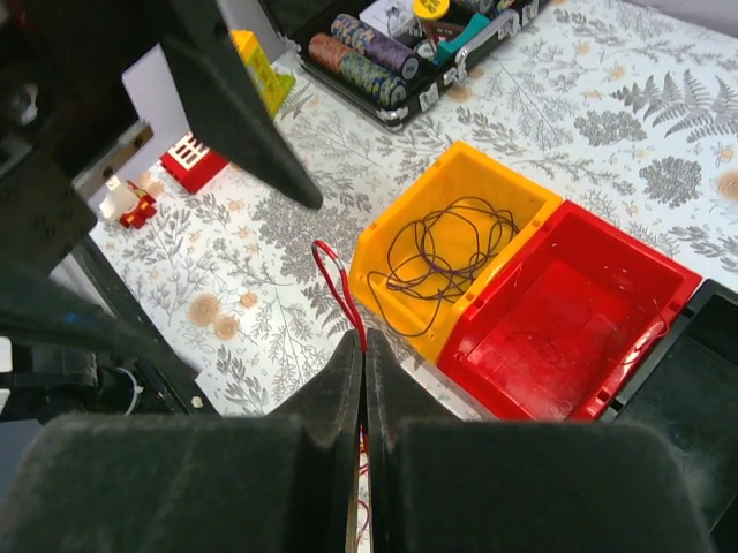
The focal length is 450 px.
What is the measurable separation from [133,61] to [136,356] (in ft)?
0.370

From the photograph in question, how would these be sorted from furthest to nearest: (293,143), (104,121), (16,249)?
(293,143), (104,121), (16,249)

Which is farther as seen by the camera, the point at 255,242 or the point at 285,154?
the point at 255,242

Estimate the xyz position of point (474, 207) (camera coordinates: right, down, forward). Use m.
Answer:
(0.112, -0.079, 0.484)

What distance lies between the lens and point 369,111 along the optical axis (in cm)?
56.5

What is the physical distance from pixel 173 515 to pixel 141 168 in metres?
0.771

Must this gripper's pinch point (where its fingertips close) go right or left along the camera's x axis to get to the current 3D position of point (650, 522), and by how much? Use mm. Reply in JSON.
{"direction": "right", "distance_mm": 20}

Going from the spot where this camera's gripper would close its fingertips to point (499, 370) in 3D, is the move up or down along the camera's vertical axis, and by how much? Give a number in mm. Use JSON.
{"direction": "down", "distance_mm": 63}

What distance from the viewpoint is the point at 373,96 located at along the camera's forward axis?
1.836 feet

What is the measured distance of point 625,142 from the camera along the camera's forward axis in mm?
490

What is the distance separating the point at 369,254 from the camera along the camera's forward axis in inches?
17.12

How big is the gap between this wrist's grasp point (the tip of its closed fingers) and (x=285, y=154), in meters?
0.093

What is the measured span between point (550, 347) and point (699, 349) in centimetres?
12.0

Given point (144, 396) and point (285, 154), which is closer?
point (285, 154)

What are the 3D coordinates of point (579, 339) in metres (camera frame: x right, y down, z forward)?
(0.192, 0.053, 0.411)

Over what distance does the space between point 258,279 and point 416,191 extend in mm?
213

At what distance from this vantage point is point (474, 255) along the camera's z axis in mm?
442

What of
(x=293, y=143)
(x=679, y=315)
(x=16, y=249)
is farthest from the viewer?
(x=293, y=143)

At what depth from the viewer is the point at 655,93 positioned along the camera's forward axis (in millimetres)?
507

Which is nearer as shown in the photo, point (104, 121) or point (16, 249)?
point (16, 249)

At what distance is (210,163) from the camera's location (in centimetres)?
59.5

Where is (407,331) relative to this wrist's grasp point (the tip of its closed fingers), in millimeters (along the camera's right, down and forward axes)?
(36, 26, 267)

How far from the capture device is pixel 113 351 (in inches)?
6.34

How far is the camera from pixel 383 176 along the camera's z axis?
54.5cm

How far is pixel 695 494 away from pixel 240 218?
0.577m

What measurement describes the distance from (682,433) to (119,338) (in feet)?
1.348

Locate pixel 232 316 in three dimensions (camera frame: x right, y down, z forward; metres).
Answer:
(-0.154, 0.039, 0.510)
